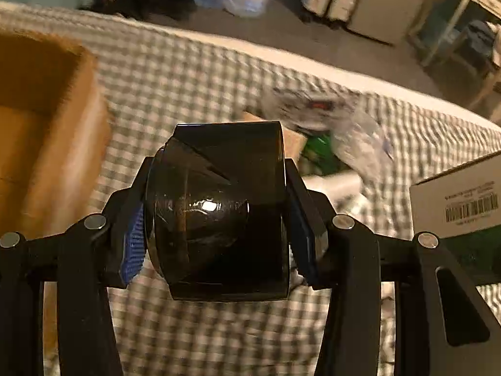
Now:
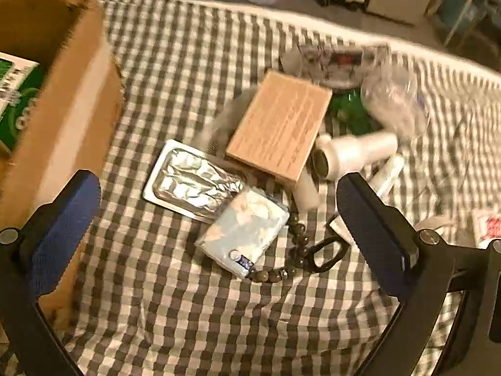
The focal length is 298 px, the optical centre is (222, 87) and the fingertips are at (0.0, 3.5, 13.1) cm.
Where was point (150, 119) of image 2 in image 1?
[136, 152]
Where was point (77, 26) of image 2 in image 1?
[75, 80]
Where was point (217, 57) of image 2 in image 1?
[200, 93]
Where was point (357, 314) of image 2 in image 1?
[316, 331]
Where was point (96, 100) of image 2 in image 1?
[90, 141]
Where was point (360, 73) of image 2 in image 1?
[332, 117]
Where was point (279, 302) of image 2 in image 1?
[248, 319]
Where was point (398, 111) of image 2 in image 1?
[364, 158]
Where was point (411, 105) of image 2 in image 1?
[378, 151]
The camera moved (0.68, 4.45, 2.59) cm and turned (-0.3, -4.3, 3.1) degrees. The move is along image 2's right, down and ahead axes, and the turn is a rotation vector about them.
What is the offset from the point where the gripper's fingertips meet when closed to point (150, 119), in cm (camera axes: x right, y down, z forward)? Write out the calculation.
Match in image 1: (136, 152)
Lens distortion: too large to triangulate
Depth by eye ≈ 31.4 cm
Right of the camera ≈ -7.7 cm
Down from the camera ≈ 3.5 cm
Offset = (right, down, depth) - fingertips = (-7.7, 3.5, 31.4) - (0.0, 3.5, 13.1) = (-7.7, 0.0, 18.3) cm
Would closing now pinch that exact spot? no
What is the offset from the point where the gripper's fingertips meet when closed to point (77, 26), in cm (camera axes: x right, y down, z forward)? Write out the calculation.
Match in image 1: (75, 80)
Lens distortion: too large to triangulate
Depth by eye ≈ 19.9 cm
Right of the camera ≈ -10.8 cm
Down from the camera ≈ -4.5 cm
Offset = (right, down, depth) - fingertips = (-10.8, -4.5, 19.9) - (0.0, 3.5, 13.1) = (-10.8, -8.0, 6.8) cm
Would closing now pinch that exact spot? no
